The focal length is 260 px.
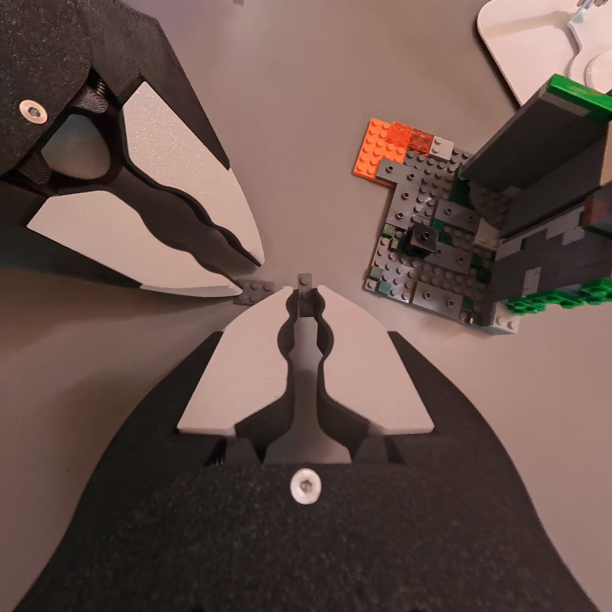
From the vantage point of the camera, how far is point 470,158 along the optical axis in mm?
175

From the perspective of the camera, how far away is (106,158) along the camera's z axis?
10.9cm

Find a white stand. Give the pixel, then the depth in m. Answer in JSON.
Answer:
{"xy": [529, 49], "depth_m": 0.213}

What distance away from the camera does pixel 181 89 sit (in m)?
0.100

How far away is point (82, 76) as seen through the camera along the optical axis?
81 mm

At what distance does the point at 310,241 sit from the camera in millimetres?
177

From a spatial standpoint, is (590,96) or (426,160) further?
(426,160)

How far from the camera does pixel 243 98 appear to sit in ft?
0.630

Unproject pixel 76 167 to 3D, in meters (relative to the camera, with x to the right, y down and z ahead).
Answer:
(-0.091, -0.055, 0.102)

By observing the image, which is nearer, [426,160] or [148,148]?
[148,148]

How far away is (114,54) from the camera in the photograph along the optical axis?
86 mm

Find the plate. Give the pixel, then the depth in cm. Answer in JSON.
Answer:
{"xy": [255, 288], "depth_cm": 16.6}

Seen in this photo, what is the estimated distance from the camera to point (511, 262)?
0.532 feet

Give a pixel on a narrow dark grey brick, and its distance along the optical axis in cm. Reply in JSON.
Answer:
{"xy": [304, 293], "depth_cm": 13.9}

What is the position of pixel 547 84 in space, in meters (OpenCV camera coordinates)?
(0.115, -0.106, 0.122)

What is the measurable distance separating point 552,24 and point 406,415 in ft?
1.182

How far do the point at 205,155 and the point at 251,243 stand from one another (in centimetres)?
4.5

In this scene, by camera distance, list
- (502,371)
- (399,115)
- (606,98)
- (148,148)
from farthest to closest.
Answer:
(399,115) → (502,371) → (606,98) → (148,148)

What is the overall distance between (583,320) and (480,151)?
13.8cm

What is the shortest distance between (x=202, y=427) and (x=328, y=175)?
7.11 inches
